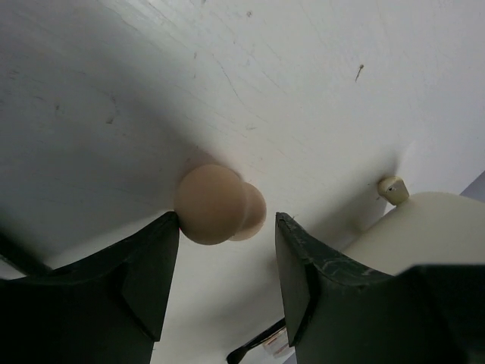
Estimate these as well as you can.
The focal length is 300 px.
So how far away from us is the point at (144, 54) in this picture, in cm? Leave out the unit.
10
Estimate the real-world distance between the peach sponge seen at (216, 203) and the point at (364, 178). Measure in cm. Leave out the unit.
19
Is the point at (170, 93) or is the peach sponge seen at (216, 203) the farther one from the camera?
peach sponge seen at (216, 203)
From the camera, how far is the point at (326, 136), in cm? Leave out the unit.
20
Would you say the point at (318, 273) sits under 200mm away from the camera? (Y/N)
Y.
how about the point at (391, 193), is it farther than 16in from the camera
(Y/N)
N.
